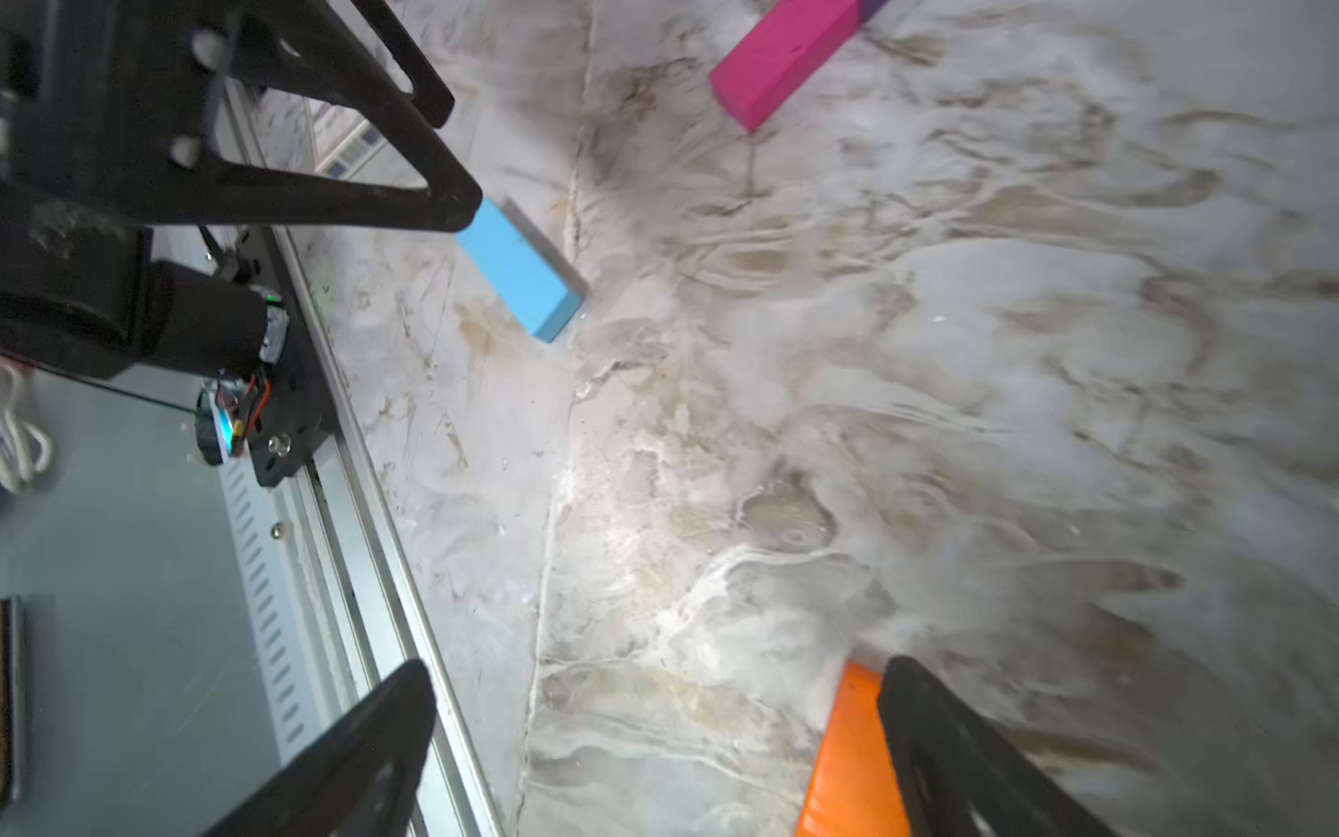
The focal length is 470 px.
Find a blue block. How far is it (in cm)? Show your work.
Location: (532, 289)
Endpoints: (496, 290), (537, 252)
Span in pixels = sqrt((537 - 496)^2 + (290 - 252)^2) = 56 px
True span ≈ 2.8 cm
Distance = focal length * true span / span in pixels = 470 * 2.8 / 56 = 23.5 cm
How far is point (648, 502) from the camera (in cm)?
20.5
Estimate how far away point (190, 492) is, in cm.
35.0
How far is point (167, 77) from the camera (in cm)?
9.3
